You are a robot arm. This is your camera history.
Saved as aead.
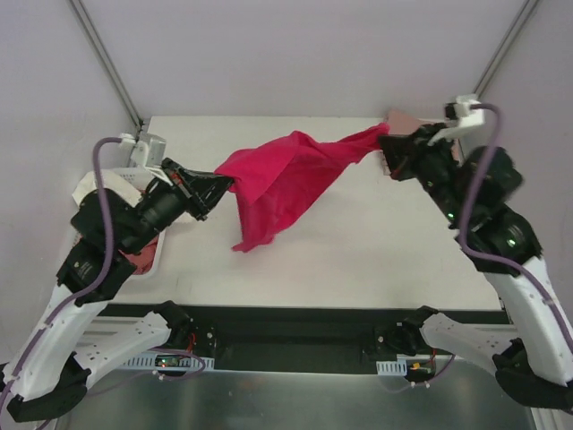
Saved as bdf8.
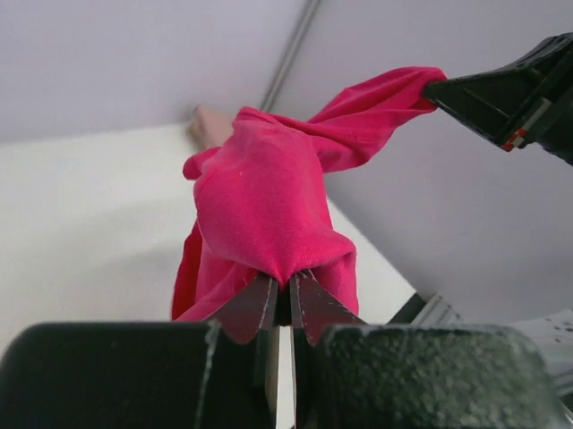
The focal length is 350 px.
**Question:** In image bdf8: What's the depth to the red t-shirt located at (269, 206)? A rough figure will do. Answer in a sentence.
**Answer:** The image puts the red t-shirt located at (269, 206) at a depth of 0.15 m.

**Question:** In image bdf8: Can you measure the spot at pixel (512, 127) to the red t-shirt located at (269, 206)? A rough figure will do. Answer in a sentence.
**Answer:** The direct distance between the spot at pixel (512, 127) and the red t-shirt located at (269, 206) works out to 0.26 m.

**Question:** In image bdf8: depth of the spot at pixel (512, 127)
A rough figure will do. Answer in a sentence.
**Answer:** In camera coordinates, the spot at pixel (512, 127) has a depth of 0.30 m.

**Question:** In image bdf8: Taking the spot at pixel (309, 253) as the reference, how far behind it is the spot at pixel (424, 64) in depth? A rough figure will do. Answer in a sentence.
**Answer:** From the viewpoint, the spot at pixel (424, 64) is farther than the spot at pixel (309, 253) by approximately 0.65 m.

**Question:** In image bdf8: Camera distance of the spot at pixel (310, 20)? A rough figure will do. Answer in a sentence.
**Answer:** Relative to the camera, the spot at pixel (310, 20) sits at a depth of 0.93 m.

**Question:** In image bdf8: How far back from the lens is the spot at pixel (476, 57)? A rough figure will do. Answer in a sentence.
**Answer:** Seen from the camera, the spot at pixel (476, 57) lies at a depth of 0.71 m.

